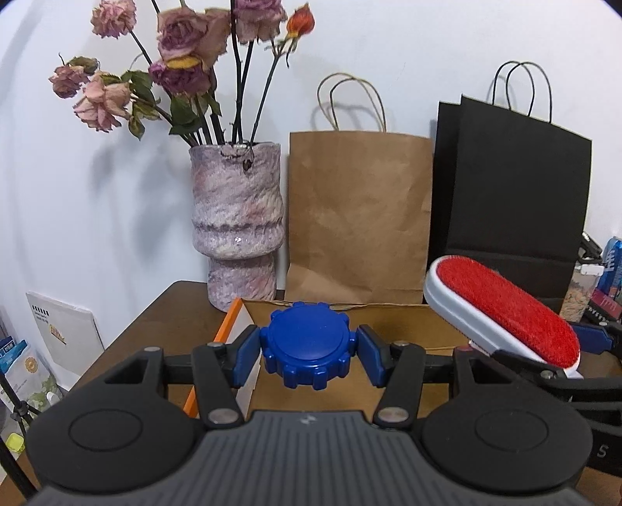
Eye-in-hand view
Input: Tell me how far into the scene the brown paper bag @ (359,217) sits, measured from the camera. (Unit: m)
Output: The z-distance from the camera to the brown paper bag @ (359,217) is 0.389 m.
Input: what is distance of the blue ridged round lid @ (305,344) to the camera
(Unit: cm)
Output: The blue ridged round lid @ (305,344) is at a depth of 13.8 cm.
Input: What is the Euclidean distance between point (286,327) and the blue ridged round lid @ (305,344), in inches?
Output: In the real scene, point (286,327) and the blue ridged round lid @ (305,344) are separated by 0.6 in, point to point.
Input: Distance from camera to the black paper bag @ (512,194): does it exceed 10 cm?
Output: Yes.
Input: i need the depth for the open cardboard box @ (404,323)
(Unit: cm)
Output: Relative to the camera, the open cardboard box @ (404,323) sits at a depth of 33.3 cm.
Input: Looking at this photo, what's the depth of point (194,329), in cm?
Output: The distance from the camera to point (194,329) is 37.5 cm.
